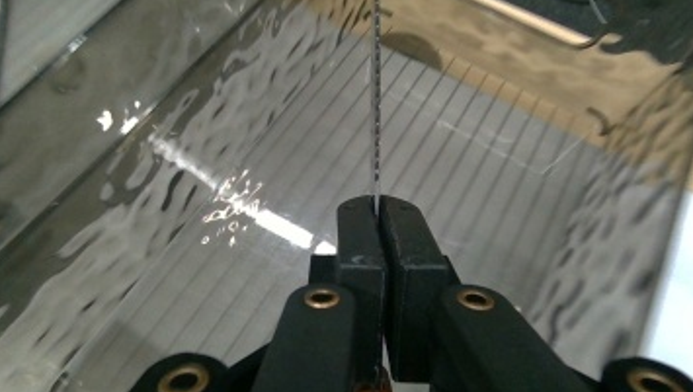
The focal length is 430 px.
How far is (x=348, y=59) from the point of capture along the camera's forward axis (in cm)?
23.8

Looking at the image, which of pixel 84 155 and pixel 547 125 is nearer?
pixel 84 155

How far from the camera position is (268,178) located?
0.204 m

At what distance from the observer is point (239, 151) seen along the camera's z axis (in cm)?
19.9

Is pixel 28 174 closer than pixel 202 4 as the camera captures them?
Yes

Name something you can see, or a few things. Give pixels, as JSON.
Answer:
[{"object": "clear bin", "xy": [211, 160]}, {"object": "serrated knife", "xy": [375, 108]}]

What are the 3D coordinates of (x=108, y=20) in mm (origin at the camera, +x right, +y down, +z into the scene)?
(-81, -60, 141)

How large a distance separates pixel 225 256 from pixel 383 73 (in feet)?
0.427

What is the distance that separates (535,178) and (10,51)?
28.5 cm

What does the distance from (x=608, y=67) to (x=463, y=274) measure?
0.412 ft

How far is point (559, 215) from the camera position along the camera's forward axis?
20.8 cm

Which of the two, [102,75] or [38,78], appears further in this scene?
[102,75]

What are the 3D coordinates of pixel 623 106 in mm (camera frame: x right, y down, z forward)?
(141, -46, 221)

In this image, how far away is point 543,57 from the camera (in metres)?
0.225

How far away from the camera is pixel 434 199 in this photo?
206mm

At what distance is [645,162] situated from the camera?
166 millimetres

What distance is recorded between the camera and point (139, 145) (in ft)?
0.433
